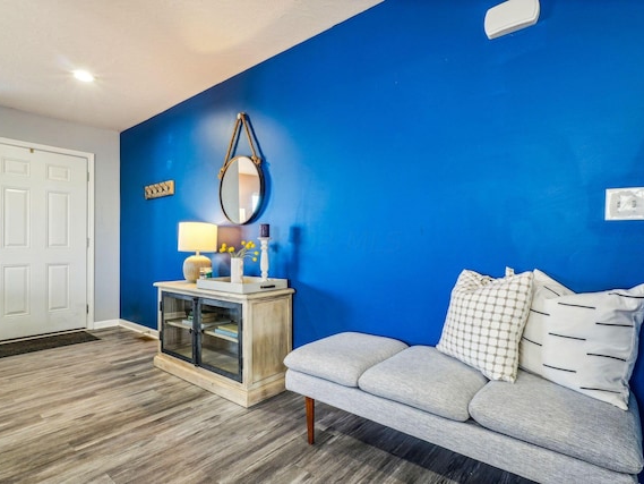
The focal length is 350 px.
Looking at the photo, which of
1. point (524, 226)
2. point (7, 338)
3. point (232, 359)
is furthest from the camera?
point (7, 338)

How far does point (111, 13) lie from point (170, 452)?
2649 mm

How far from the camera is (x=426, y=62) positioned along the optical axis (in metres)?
2.05

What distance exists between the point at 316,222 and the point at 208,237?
1.15 meters

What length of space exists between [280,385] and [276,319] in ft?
1.57

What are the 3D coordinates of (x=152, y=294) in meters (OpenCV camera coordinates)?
(-1.98, 0.61, 4.13)

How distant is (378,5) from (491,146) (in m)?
1.21

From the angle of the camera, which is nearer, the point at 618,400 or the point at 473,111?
the point at 618,400

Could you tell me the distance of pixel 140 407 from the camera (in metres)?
2.32

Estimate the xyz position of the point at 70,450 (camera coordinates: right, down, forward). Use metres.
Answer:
(-1.30, 1.08, 1.85)

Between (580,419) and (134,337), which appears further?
(134,337)

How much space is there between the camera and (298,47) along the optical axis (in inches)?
106

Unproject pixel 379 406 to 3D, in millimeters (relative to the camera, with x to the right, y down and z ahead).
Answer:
(266, 751, 1595)

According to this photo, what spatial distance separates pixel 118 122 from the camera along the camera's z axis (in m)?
4.38

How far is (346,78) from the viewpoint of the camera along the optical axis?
2.40 m

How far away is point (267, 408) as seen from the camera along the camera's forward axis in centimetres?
230

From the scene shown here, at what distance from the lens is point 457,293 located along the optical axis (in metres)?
1.73

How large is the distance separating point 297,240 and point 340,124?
3.01 ft

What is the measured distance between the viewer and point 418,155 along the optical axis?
2078 mm

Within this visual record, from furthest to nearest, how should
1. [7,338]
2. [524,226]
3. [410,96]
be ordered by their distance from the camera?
[7,338]
[410,96]
[524,226]

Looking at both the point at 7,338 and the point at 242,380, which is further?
the point at 7,338

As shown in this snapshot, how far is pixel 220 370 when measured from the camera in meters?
2.54

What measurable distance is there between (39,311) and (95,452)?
3106 mm
